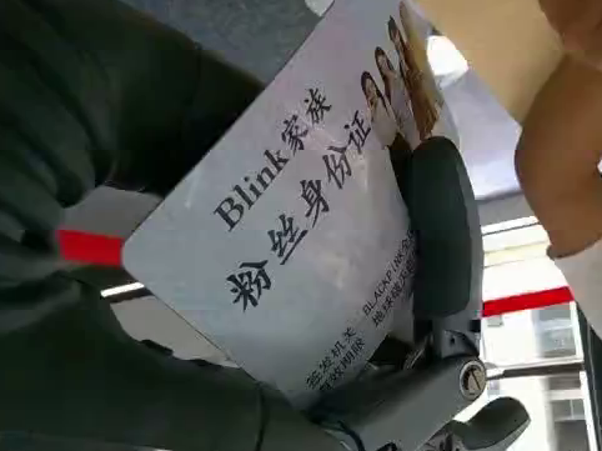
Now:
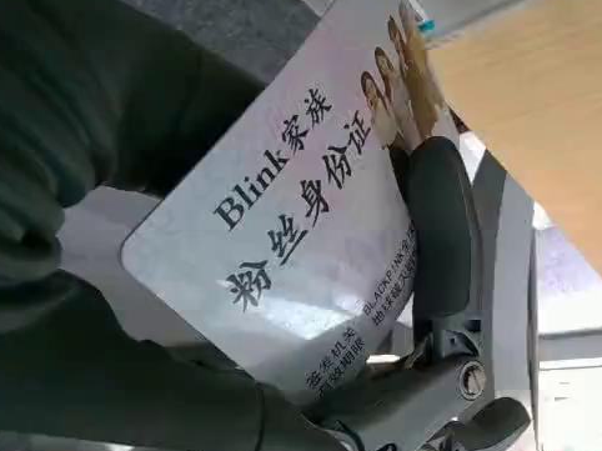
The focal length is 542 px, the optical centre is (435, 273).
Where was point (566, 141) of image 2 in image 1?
out of view
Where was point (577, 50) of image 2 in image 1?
out of view
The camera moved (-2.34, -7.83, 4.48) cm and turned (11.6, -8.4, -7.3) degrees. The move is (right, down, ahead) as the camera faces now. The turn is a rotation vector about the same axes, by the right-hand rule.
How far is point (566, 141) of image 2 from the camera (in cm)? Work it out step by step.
In image 1: out of view, so can't triangulate
Depth by eye ≈ 26.4 cm
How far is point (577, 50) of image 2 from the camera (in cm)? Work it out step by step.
In image 1: out of view, so can't triangulate
Depth by eye ≈ 21.0 cm
